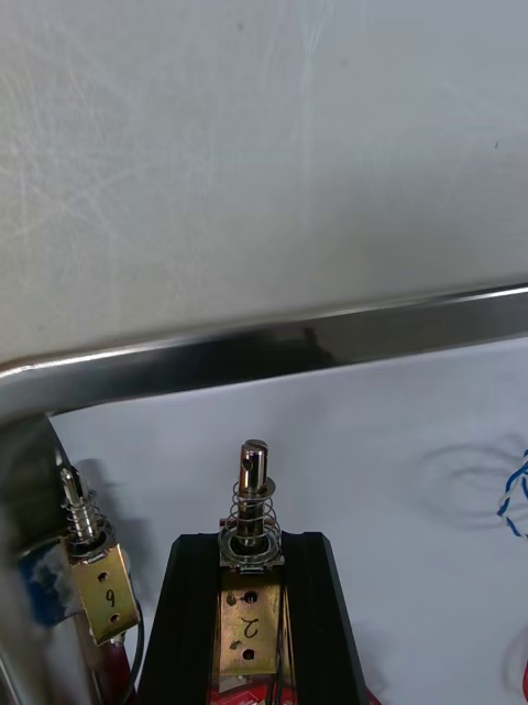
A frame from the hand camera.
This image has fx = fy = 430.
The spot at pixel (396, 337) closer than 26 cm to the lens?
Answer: yes
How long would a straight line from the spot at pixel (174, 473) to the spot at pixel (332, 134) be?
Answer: 10.3 cm
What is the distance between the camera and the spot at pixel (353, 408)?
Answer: 12.8 cm
